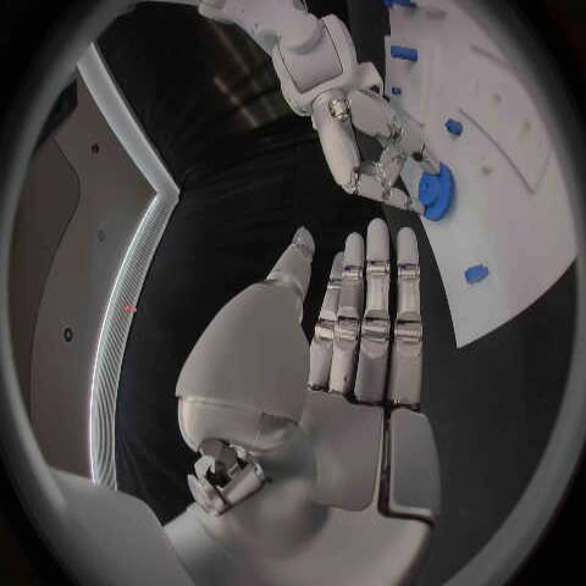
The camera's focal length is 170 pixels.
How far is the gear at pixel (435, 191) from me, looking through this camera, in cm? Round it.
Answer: Roughly 15 centimetres.
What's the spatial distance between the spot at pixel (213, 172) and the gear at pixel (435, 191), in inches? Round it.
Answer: Roughly 75 inches.
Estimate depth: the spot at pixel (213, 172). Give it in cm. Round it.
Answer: Roughly 143 centimetres.
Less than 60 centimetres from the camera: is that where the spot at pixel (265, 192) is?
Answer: No.
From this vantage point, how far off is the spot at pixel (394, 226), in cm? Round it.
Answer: Roughly 35 centimetres.
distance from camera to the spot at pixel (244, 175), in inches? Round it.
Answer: Roughly 49 inches.
